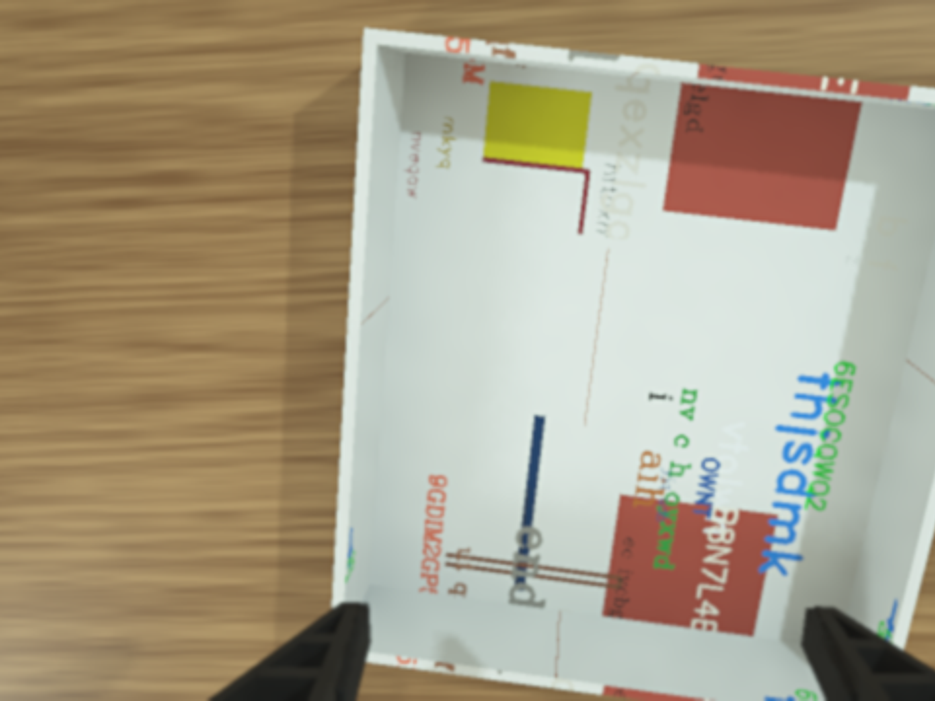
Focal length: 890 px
1. Which side would I find the tray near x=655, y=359 on relative to my fingers, left or right?
right
2. How far is pixel x=891, y=232 displaced sideways from the gripper fingers (cm)? Just the number. Count right as positive.
+8.7
3. fingertips to the tray, forward component along the tool axis only (cm)? Just the number.
11.8
4. Are my finger tips less than 30 cm off from pixel x=560, y=407? Return a boolean.
true
5. For alignment with pixel x=891, y=232, how much vertical motion in the tool frame does the gripper need (cm)? Just the number. Use signs: + is up.
+3.7
6. Along the line the hand is pointing, how far ahead of the fingertips does pixel x=891, y=232 lie (cm)? Just the number.
11.7
